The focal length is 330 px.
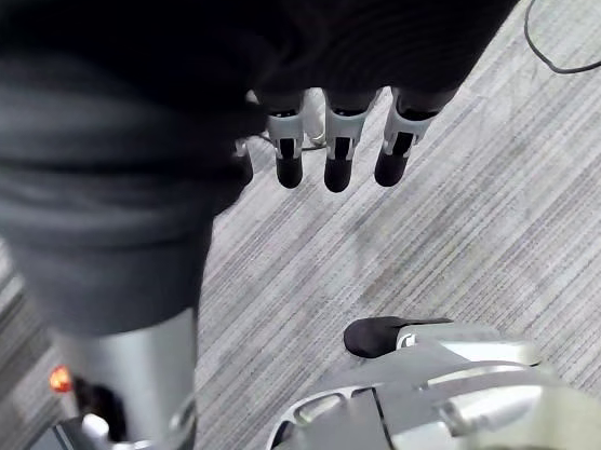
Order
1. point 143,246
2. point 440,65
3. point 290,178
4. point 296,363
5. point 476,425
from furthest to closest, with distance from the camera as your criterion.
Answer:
1. point 296,363
2. point 290,178
3. point 476,425
4. point 440,65
5. point 143,246

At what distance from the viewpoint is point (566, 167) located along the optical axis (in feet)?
1.966

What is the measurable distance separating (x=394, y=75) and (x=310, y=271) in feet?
1.777

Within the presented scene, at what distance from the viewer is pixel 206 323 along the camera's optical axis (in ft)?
2.033

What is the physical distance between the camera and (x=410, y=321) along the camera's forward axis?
1.844 ft

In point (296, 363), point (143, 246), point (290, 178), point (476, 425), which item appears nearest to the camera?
point (143, 246)

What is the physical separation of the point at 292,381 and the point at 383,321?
19.5cm

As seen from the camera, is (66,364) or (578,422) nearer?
(66,364)

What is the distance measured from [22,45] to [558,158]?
0.752m

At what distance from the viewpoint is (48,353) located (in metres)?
0.651

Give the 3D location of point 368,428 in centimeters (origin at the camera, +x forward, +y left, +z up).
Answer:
(15.9, -3.3, -10.0)

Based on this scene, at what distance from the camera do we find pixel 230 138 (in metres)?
0.061

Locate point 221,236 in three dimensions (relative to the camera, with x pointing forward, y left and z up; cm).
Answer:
(66.1, 16.4, -2.4)

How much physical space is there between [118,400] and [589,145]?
786 millimetres

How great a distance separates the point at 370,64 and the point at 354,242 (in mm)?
547

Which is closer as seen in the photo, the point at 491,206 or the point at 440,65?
the point at 440,65

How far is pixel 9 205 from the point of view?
0.050m

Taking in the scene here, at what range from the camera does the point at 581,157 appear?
0.601 m

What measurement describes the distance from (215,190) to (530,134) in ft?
2.371

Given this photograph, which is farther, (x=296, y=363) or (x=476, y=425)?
(x=296, y=363)

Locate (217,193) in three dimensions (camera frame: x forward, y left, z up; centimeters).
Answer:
(6.4, 1.6, 0.6)

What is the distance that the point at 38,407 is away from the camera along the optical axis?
0.625 meters

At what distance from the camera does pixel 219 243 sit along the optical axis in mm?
656
